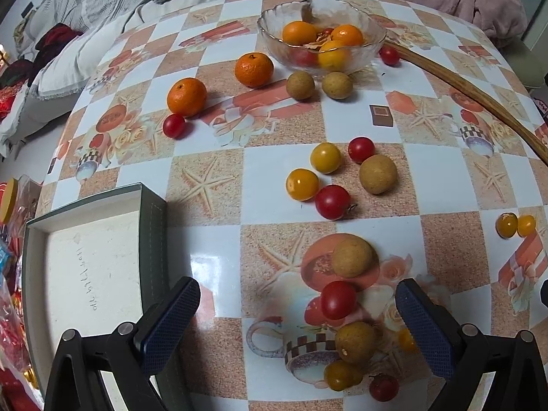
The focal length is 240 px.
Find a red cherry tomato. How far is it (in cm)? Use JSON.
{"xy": [339, 297], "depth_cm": 12.8}
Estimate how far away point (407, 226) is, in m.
0.159
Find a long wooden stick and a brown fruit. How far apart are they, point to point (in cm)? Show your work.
Long wooden stick: at (456, 80), depth ≈ 20.0 cm
Brown fruit: at (377, 171), depth ≈ 14.7 cm
Offset in the image plane ≈ 18.9 cm
Depth offset = 20.0 - 14.7 = 5.3 cm
Total distance = √(offset in the image plane² + depth offset²) = √(18.9² + 5.3²) = 19.6 cm
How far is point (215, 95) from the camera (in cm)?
20.4
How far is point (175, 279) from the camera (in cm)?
15.0
